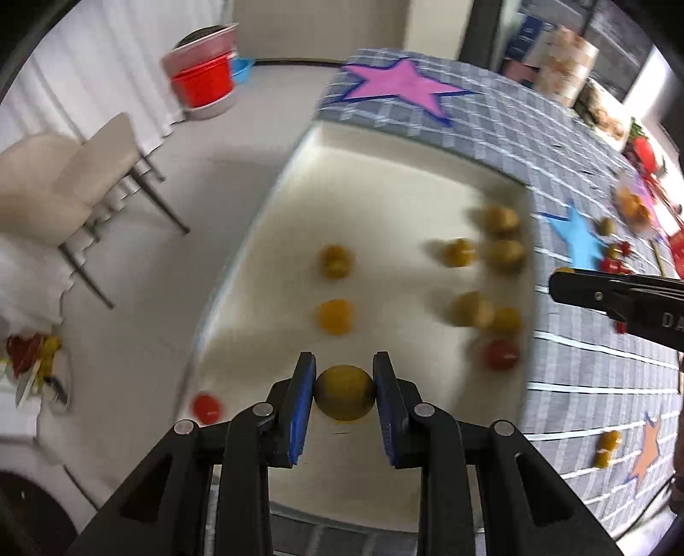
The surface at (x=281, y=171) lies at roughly 18.4 cm from the camera.
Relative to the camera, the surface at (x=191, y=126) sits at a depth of 106.6 cm.
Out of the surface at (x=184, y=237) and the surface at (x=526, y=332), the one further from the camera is the surface at (x=184, y=237).
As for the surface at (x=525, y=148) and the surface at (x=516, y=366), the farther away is the surface at (x=525, y=148).
